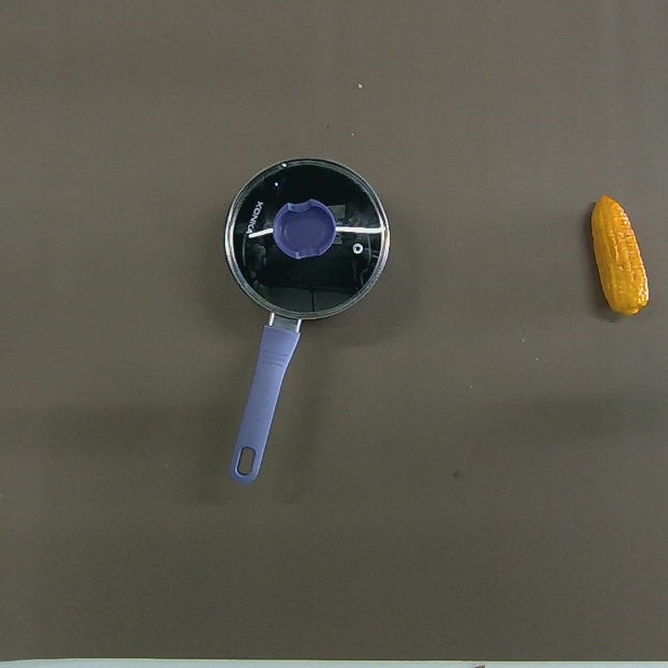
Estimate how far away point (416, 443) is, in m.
0.841
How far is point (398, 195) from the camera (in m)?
0.873
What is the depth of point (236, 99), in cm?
88.2
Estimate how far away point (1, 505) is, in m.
0.822
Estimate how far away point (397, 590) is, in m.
0.818
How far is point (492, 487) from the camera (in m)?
0.836
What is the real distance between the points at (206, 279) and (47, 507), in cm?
30.9
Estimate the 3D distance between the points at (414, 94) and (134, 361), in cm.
45.2
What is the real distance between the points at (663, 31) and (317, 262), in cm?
50.1
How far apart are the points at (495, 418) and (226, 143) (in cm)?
44.6
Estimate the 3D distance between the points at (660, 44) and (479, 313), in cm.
39.2
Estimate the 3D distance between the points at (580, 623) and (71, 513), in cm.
57.7
